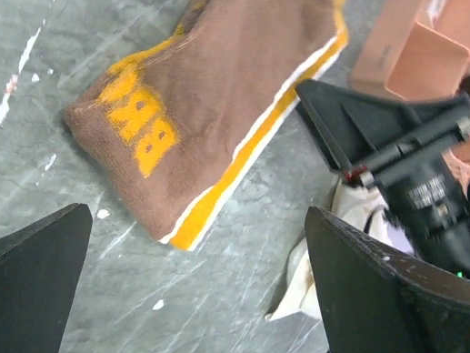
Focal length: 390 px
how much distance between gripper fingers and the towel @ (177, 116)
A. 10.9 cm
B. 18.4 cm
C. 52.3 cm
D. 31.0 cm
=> A
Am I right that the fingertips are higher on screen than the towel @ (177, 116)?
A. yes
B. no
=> B
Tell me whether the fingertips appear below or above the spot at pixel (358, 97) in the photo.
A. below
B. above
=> A
